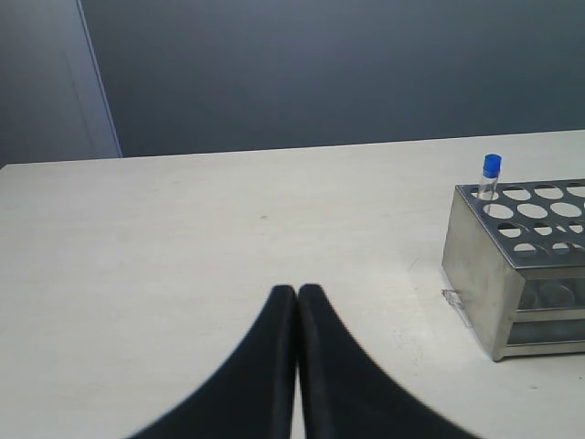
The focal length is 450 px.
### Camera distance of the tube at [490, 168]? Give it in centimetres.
37.2 cm.

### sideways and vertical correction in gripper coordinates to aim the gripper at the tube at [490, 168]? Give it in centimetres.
16.2 cm to the right and 3.5 cm down.

